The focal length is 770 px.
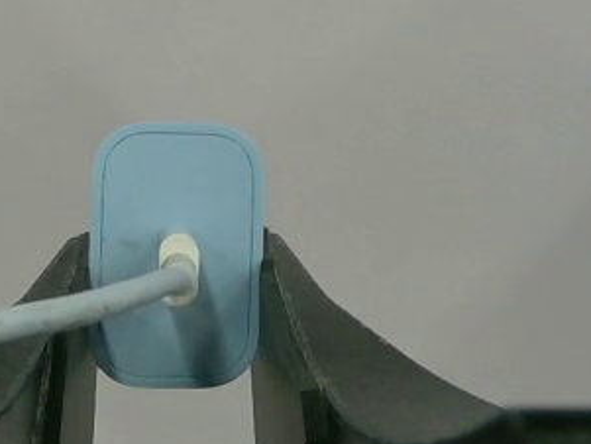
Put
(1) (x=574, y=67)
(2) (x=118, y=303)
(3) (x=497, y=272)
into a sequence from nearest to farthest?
(2) (x=118, y=303)
(1) (x=574, y=67)
(3) (x=497, y=272)

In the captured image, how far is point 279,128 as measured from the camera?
601 millimetres

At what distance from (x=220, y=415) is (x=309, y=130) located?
0.548 meters

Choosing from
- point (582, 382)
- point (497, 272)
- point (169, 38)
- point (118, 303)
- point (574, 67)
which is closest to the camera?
point (118, 303)

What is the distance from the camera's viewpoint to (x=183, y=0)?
521 millimetres

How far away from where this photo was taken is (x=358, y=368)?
0.087 m

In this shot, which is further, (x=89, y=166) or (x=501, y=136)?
(x=501, y=136)

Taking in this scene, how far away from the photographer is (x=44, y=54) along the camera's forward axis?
0.515 meters

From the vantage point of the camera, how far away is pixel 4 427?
0.033 metres

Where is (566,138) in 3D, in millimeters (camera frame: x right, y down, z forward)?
(225, -72, 680)

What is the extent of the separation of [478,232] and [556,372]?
22.6cm

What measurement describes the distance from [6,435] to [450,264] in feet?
2.332

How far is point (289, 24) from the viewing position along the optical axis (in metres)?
0.553

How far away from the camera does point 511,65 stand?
623 millimetres

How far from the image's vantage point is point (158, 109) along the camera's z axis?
56.3 cm

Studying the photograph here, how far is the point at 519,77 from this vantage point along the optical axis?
0.632 meters

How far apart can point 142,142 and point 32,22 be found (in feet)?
1.405

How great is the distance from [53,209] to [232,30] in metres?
0.197

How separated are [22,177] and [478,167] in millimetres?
375

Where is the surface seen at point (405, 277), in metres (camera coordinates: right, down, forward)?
(0.097, 0.049, 0.723)

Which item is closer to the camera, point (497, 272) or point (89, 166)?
point (89, 166)

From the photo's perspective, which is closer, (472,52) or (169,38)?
(169,38)

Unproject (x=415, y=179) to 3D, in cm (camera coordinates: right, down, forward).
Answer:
(9.8, -3.6, 66.3)
